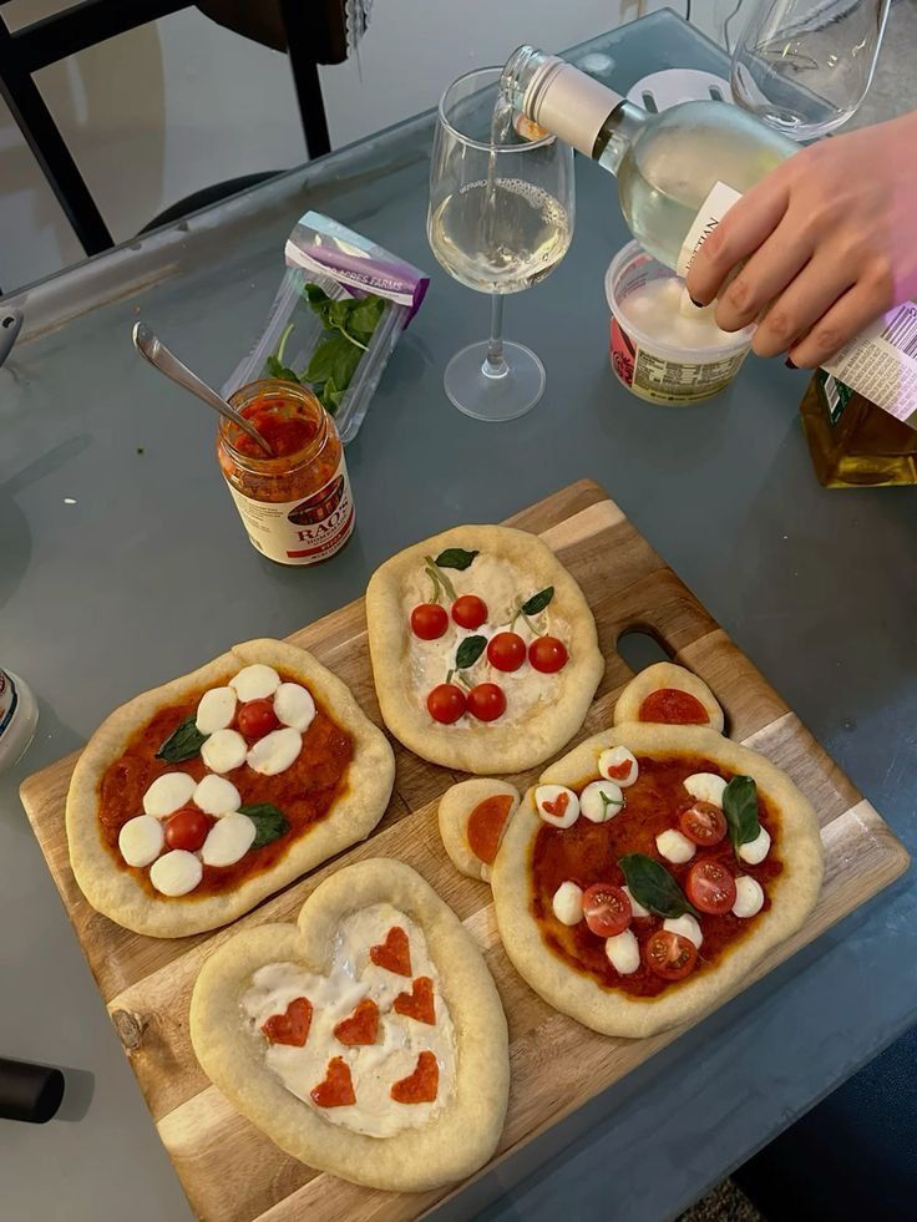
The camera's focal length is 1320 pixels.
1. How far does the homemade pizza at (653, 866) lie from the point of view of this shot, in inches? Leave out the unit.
28.3
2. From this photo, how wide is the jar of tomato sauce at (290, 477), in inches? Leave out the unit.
2.8
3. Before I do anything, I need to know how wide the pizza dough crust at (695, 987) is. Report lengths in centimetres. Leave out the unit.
18.0
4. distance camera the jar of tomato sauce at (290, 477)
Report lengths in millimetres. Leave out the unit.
762
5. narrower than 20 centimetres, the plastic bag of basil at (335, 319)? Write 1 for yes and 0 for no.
1
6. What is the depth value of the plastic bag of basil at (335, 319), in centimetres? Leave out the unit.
90.1
